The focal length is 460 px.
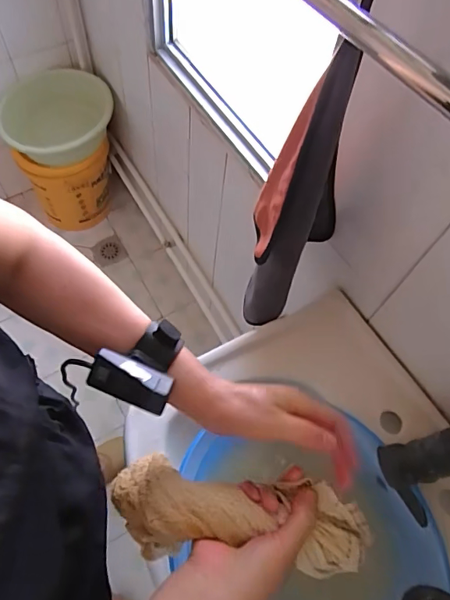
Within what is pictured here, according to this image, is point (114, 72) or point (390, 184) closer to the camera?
point (390, 184)

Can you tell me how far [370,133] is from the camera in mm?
568

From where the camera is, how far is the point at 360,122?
0.559m

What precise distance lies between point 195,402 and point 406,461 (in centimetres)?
29.6

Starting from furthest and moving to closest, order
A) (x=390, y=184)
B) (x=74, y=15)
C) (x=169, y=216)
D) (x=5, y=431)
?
(x=169, y=216) → (x=74, y=15) → (x=390, y=184) → (x=5, y=431)

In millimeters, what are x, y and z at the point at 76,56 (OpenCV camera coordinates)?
(-463, -759, 1293)

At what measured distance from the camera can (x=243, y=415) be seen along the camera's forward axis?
0.410 metres

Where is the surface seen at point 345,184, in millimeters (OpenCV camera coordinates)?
(165, -166, 642)

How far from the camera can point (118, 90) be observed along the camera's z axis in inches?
52.31

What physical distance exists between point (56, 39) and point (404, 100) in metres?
1.154

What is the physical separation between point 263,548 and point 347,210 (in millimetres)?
448

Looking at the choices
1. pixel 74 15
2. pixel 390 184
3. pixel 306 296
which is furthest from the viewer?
pixel 74 15

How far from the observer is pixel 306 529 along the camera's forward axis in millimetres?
403

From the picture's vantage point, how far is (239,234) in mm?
1068

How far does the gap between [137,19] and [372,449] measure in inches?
43.50

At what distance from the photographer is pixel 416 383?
67.9 centimetres

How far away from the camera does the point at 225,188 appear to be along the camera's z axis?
982mm

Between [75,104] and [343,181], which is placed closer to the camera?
[343,181]

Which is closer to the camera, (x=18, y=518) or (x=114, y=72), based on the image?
(x=18, y=518)

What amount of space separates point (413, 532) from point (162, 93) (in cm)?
116.3

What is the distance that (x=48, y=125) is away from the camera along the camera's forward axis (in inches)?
49.33

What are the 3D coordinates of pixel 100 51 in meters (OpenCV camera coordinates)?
(-0.370, -0.744, 1.245)

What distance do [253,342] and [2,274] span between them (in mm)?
401
